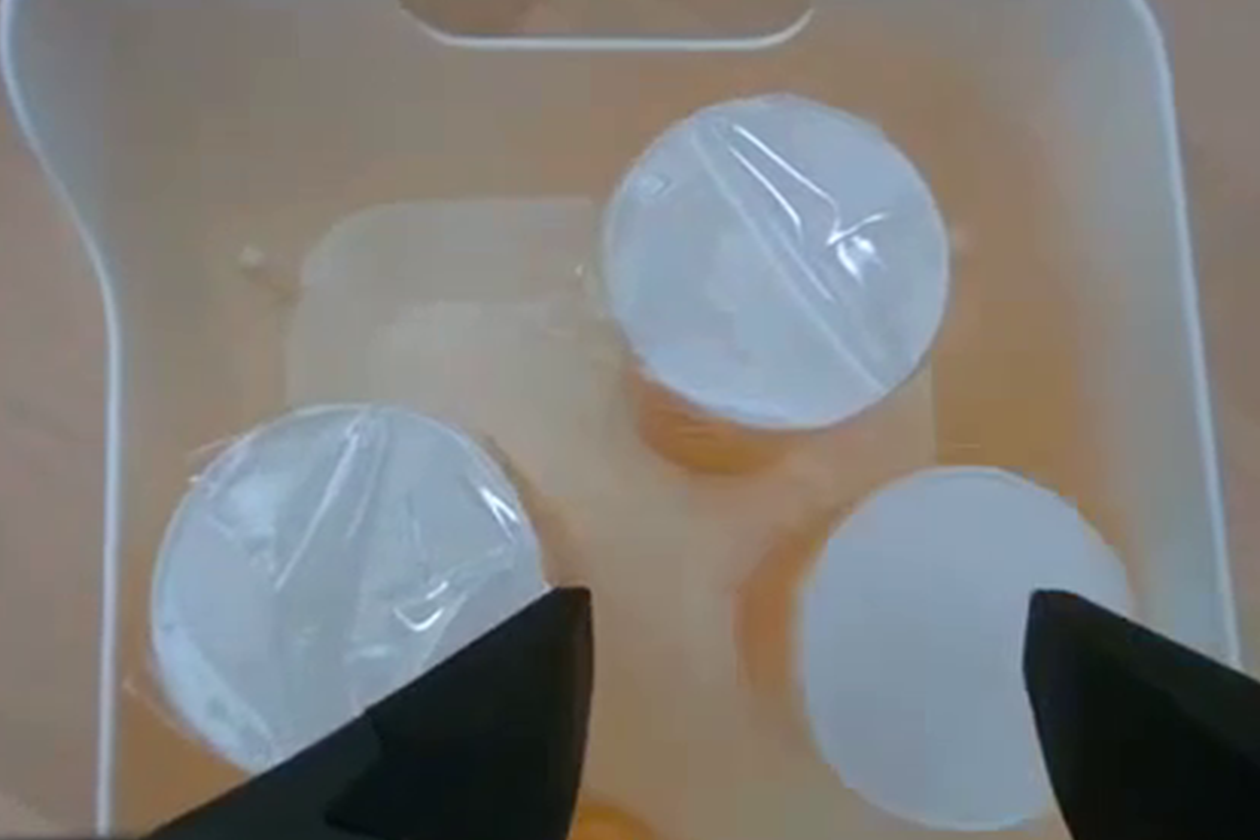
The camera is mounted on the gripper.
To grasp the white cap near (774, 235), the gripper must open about 5 cm.
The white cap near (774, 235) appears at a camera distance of 13 cm.
